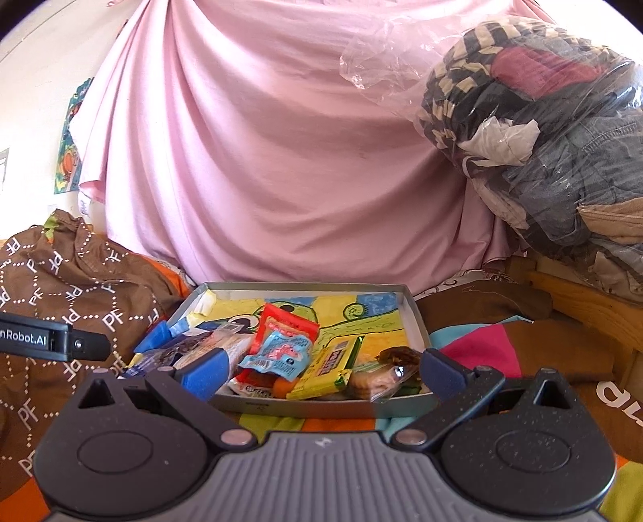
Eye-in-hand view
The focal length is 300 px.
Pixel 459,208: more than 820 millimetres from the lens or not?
No.

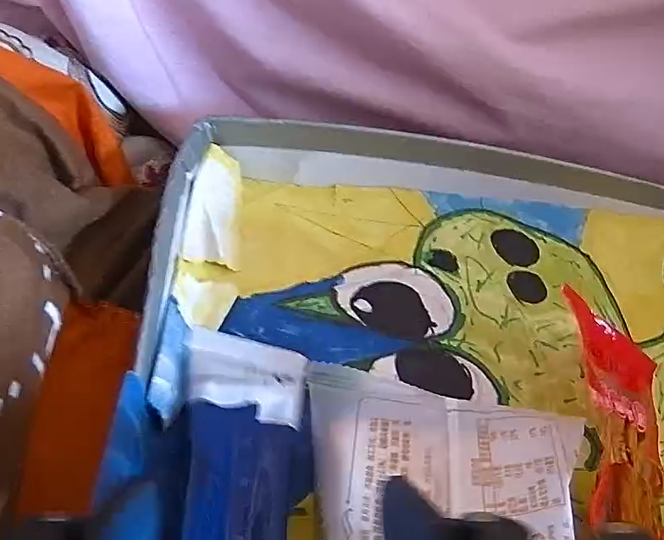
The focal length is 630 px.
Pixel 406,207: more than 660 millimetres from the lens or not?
No.

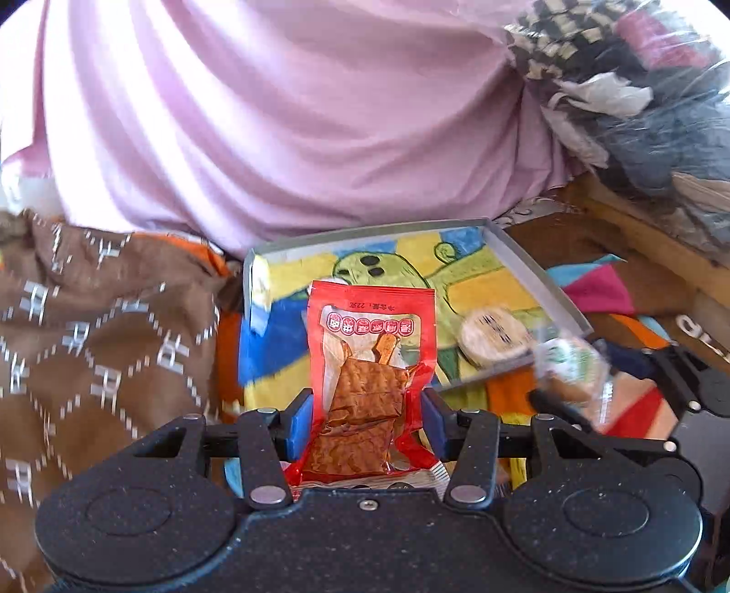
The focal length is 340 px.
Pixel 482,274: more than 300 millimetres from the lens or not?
Yes.

